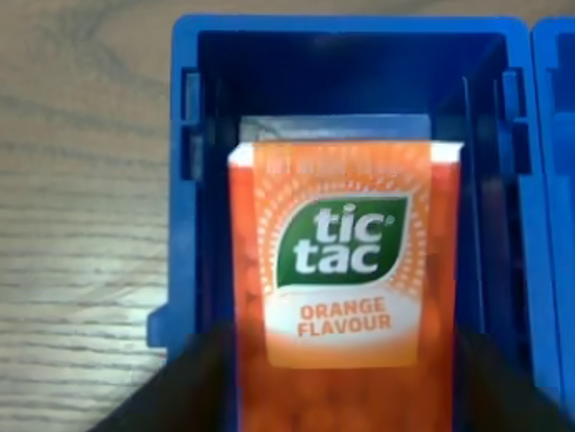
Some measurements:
> Estimate depth: the orange candy box at pixel x=340, y=271. [cm]
roughly 8.5 centimetres
> What is the two-direction offset between the gripper axis and the orange candy box at pixel x=340, y=271 (cm)?
right by 0.1 centimetres, then up by 2.1 centimetres
